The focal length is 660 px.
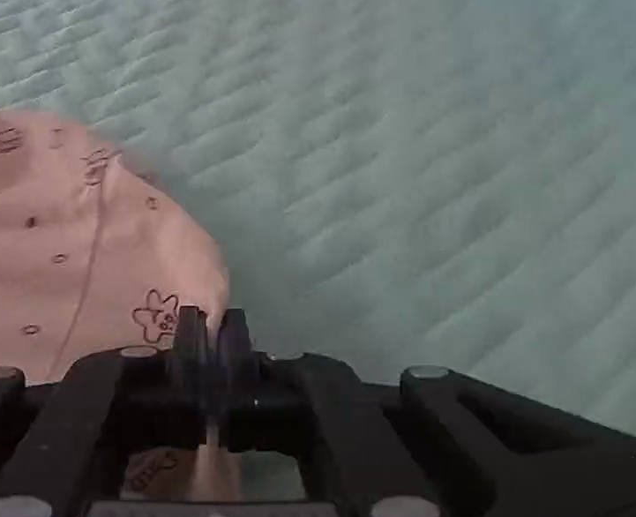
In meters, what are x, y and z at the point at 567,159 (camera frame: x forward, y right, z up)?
(0.230, 0.093, 0.034)

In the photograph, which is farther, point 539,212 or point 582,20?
point 582,20

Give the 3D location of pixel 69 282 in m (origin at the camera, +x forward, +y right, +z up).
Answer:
(0.164, -0.065, -0.007)

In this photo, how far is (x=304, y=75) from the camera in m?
0.262

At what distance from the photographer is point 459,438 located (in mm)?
75

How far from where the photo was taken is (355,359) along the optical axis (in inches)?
6.88

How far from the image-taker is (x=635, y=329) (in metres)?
0.181

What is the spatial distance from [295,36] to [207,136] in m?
0.079

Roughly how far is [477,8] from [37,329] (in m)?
0.254

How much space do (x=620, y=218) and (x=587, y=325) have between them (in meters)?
0.050

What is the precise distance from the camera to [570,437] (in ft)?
0.248

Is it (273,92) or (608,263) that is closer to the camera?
(608,263)

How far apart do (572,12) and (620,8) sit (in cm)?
3.4

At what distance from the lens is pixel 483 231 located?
206mm

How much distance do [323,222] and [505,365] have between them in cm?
7.3

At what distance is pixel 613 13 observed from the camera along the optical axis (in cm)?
30.8

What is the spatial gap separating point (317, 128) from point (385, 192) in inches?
1.61

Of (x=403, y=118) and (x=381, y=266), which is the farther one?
(x=403, y=118)

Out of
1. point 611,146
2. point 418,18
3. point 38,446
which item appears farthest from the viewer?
point 418,18

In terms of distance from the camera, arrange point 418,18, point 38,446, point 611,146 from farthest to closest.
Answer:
point 418,18
point 611,146
point 38,446

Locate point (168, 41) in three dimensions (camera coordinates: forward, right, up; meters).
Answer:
(0.279, -0.066, 0.097)

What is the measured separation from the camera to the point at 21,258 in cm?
17.0

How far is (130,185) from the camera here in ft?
0.599
